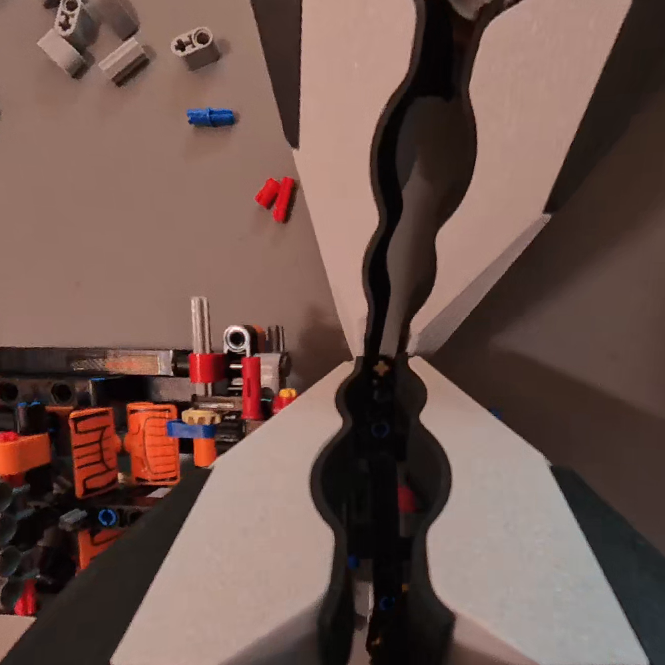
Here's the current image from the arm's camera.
**Question:** I'd like the distance from the camera to the spot at [198, 189]. Answer in metres.
**Answer:** 0.211

**Question:** What distance separates the spot at [436, 92] from the spot at [186, 127] (metres)?
**Answer:** 0.099

**Question:** From this vantage point, how far off is the spot at [186, 127] (metres)?
**Answer:** 0.216

**Question:** depth of the spot at [436, 92]
Answer in metres.
**Answer:** 0.158

**Question:** distance from camera to the spot at [528, 285] (metres)?
**Answer:** 0.187

